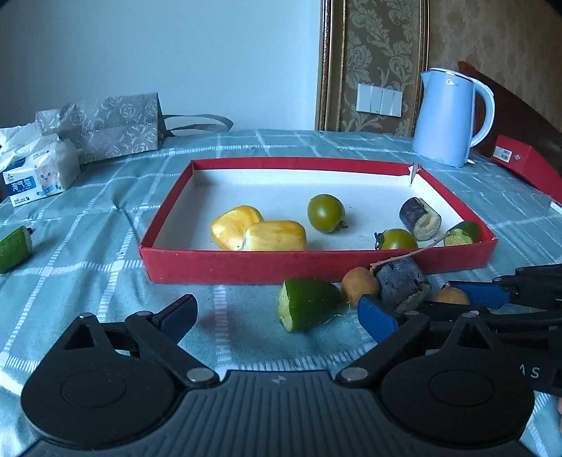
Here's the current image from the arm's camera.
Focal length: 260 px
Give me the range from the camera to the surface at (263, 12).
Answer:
556 millimetres
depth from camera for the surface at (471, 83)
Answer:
419 millimetres
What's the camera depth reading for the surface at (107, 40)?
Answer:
486 millimetres
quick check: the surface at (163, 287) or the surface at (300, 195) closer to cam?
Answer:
the surface at (163, 287)
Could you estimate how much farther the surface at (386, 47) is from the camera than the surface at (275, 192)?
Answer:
310 millimetres
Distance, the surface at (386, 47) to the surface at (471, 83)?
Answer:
331 millimetres
